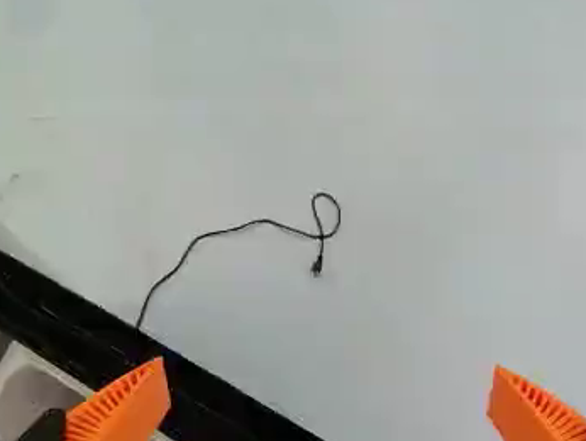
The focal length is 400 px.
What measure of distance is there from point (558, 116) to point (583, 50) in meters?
0.46

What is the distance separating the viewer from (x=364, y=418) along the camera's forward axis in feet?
3.15

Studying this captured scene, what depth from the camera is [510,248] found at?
4.017 feet

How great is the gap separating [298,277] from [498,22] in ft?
4.94

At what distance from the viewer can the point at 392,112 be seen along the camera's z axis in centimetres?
153.6

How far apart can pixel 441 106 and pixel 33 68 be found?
1.50 metres

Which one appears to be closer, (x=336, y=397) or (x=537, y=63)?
(x=336, y=397)

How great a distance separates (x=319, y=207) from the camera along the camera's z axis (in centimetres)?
130.8

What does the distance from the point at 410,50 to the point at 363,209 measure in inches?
32.36

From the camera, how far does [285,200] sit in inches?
52.13

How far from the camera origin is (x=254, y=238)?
4.102 ft

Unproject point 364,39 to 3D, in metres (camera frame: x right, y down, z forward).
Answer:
(0.299, -0.719, 1.764)

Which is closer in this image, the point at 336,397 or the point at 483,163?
the point at 336,397

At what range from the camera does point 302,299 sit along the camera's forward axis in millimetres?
1139

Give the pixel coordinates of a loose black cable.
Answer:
(317, 268)

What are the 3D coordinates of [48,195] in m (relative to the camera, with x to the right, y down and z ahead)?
(-0.748, -0.064, 1.348)

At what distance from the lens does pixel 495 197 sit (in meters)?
1.33

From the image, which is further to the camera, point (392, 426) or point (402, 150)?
point (402, 150)
